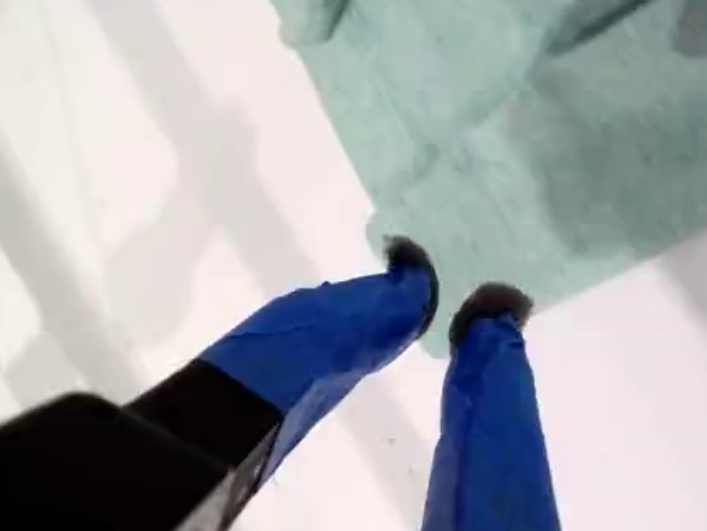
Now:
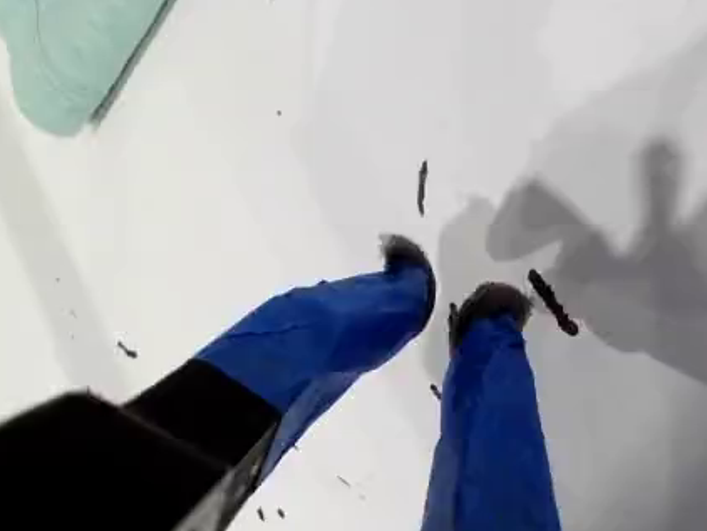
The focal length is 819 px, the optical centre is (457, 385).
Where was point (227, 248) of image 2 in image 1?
[617, 420]
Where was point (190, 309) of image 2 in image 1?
[566, 460]
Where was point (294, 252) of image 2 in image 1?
[700, 434]
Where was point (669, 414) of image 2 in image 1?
out of view
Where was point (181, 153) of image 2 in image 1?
[571, 341]
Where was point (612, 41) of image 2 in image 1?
out of view
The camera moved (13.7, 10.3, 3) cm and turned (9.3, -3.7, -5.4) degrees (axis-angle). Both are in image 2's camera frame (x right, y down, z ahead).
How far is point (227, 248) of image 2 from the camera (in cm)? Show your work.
Match in image 1: (617, 420)
Lens distortion: small
Corrected for the turn = (617, 420) rotated by (-9.3, 3.7, 5.4) degrees = (666, 575)
Disparity in x = 666 - 227 = 439 px
Pixels from centre = 666 - 457 = 209 px
Depth = (focal length × move right - pixels from centre × move ahead) / disparity = (819 × 13.7 - 209 × 3) / 439 = (11220.3 - 627) / 439 = 10593.3 / 439 = 24.1 cm
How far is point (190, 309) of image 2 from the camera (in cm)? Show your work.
Match in image 1: (566, 460)
Lens distortion: small
Corrected for the turn = (566, 460) rotated by (-9.3, 3.7, 5.4) degrees = (610, 612)
Disparity in x = 610 - 190 = 420 px
Pixels from centre = 610 - 457 = 153 px
Depth = (focal length × move right - pixels from centre × move ahead) / disparity = (819 × 13.7 - 153 × 3) / 420 = (11220.3 - 459) / 420 = 10761.3 / 420 = 25.6 cm
